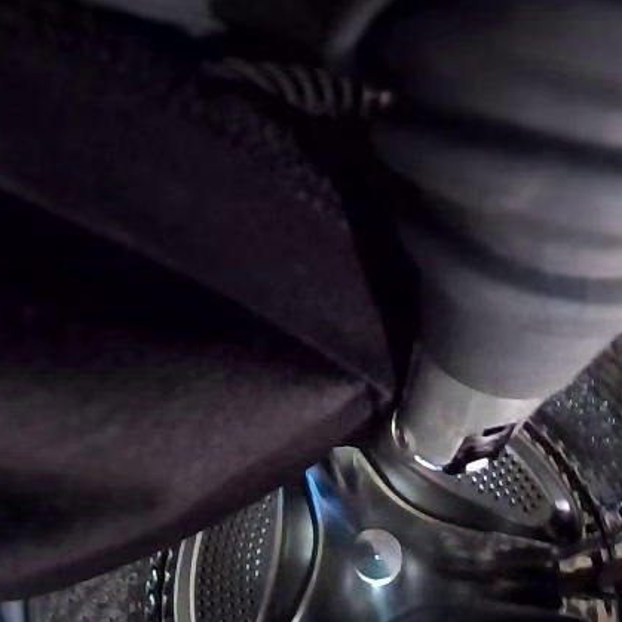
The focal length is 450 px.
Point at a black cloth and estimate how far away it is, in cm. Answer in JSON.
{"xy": [58, 377], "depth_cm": 5.9}
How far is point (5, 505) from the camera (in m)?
0.060
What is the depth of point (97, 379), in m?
0.061
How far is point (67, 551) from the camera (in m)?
0.064
